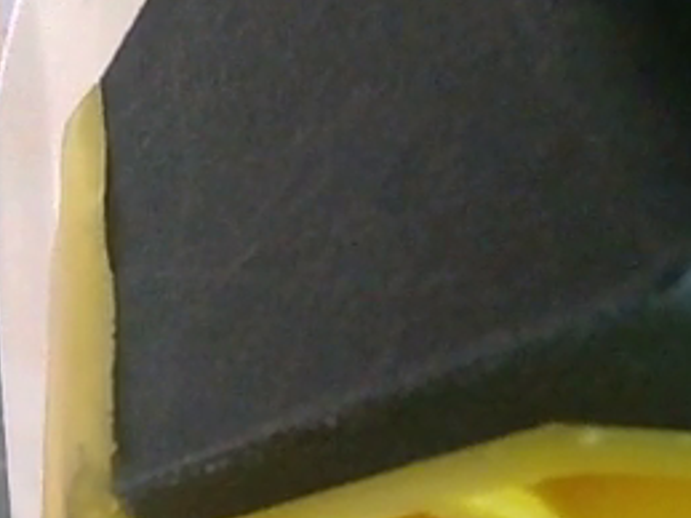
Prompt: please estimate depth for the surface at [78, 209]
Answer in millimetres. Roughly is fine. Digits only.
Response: 70

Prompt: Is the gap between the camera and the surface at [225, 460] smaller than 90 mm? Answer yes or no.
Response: Yes.

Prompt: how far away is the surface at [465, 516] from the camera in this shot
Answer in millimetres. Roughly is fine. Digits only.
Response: 48

